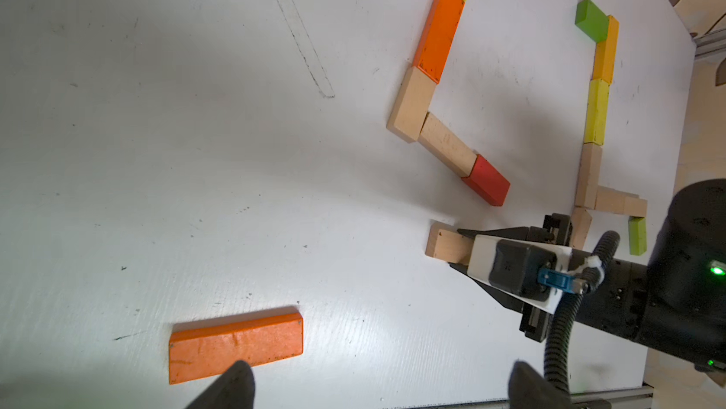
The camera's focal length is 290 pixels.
(1) Q: lateral offset of the red block at (486, 180) from the end effector's fingertips. Measure in centimeters. Use a full sentence.
Solution: Centering the tool tip on the red block at (486, 180) calls for a sideways translation of 11.6 centimetres to the right.
(2) How far is the red block at (486, 180) from where the picture was taken (centimeters)? Use a full sentence.
Solution: The z-distance from the camera to the red block at (486, 180) is 31.8 centimetres.
